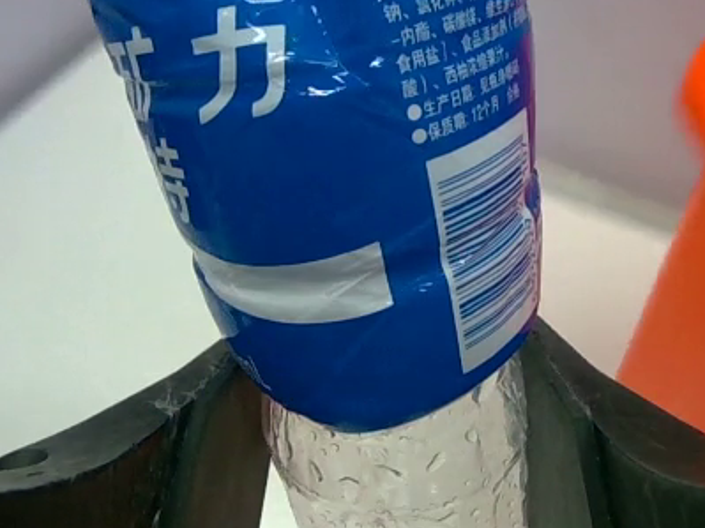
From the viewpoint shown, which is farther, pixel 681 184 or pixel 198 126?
pixel 681 184

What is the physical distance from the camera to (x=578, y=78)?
641 mm

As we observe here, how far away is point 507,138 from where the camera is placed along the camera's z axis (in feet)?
0.30

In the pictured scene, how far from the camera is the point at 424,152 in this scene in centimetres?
8.4

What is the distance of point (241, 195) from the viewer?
0.281 feet

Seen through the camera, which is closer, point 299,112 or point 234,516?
point 299,112

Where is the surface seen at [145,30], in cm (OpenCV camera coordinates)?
(-2.3, -2.6, 8.0)

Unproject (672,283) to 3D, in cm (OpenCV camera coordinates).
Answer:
(16.9, 1.0, 35.5)

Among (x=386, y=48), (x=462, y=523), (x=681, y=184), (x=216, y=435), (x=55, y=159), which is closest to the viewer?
(x=386, y=48)

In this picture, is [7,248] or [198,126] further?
[7,248]

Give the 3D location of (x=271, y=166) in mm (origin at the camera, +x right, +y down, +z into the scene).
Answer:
(-9, -11, 83)

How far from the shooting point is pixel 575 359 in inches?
4.32

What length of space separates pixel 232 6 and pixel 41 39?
88.0 cm

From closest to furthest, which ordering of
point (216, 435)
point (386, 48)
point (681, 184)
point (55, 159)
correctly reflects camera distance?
point (386, 48) → point (216, 435) → point (681, 184) → point (55, 159)

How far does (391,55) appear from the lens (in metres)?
0.08

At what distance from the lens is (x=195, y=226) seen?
9.4 centimetres

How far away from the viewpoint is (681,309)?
0.35 meters

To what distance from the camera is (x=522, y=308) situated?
0.344ft

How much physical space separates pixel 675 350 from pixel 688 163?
353 mm

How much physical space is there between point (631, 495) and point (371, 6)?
57 mm

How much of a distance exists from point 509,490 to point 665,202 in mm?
629

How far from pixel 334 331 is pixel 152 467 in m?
0.03

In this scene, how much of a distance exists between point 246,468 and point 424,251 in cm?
5.4
